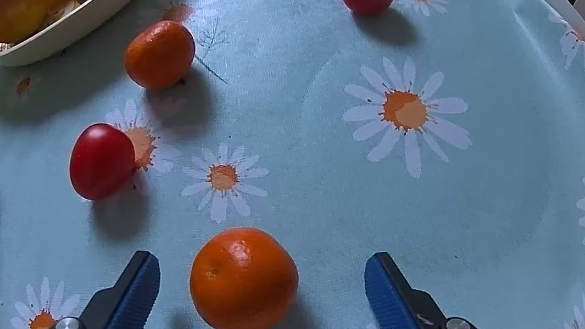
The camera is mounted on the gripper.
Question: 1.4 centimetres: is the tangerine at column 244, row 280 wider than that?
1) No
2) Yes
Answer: 2

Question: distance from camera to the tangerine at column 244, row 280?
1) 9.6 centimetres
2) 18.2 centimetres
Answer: 1

